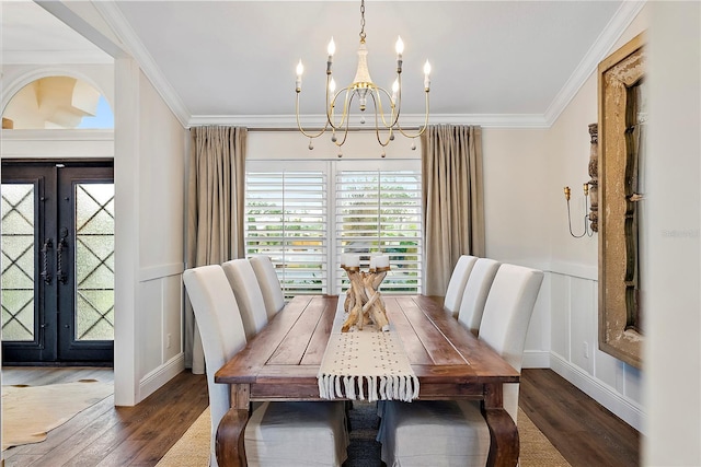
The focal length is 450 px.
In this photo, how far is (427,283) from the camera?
4.19 metres

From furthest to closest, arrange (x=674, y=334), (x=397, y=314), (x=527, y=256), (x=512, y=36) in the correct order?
1. (x=527, y=256)
2. (x=512, y=36)
3. (x=397, y=314)
4. (x=674, y=334)

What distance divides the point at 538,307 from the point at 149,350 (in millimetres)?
3445

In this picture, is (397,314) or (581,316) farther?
(581,316)

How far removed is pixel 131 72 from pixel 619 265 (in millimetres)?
3596

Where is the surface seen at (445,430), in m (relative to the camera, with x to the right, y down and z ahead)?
(0.38, 0.79, 1.81)

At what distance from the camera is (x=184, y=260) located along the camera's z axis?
4336 millimetres

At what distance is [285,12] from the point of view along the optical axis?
305cm

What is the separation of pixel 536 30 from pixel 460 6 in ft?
1.98

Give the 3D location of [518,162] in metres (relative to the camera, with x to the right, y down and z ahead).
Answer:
(1.61, -0.68, 4.33)

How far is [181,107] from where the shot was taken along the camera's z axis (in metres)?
4.09

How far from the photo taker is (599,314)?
3057mm

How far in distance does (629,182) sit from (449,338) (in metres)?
1.62

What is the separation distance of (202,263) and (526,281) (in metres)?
3.11

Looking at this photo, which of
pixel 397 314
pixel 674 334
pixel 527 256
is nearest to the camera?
pixel 674 334

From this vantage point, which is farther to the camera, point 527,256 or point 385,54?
point 527,256

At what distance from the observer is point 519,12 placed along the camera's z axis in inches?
118

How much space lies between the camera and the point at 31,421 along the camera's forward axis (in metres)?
2.97

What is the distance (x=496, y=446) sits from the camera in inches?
62.9

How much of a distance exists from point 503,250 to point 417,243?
2.67 ft

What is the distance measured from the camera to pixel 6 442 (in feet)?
8.70

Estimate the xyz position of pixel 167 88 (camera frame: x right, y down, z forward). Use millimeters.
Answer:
(-1535, -1218, 3781)

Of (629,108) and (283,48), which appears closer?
(629,108)
